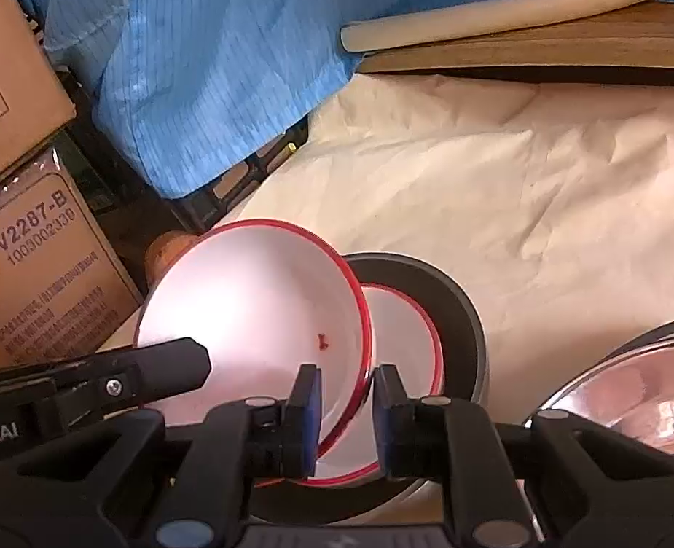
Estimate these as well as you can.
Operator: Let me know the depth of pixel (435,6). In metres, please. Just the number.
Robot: 0.322
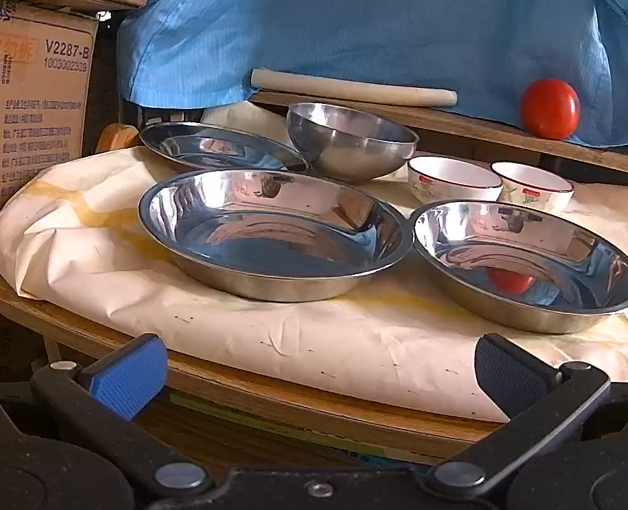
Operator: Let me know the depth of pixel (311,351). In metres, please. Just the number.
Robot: 0.197
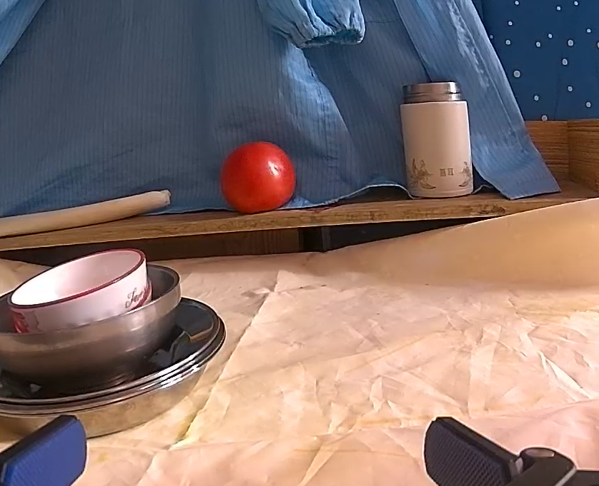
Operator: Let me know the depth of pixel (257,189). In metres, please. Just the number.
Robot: 0.482
